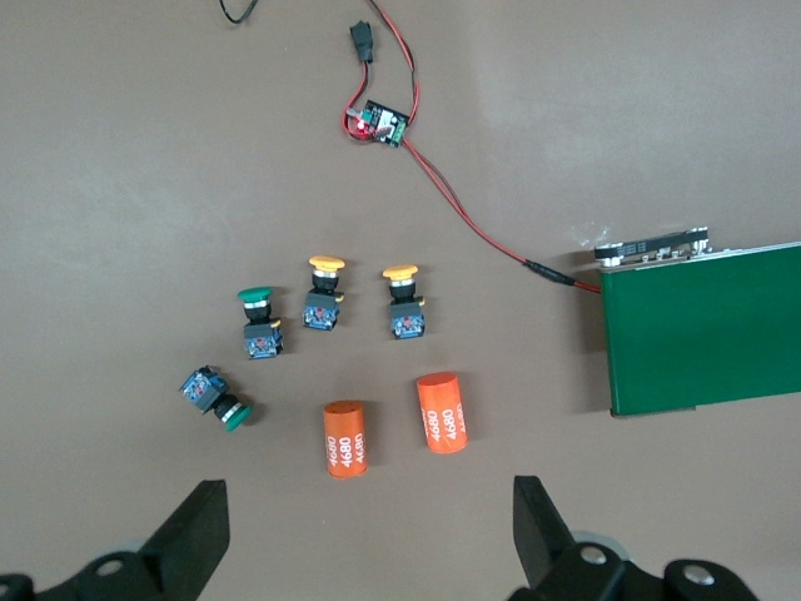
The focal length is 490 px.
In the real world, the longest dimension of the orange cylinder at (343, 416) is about 8.7cm.
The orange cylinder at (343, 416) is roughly 4.2cm across.
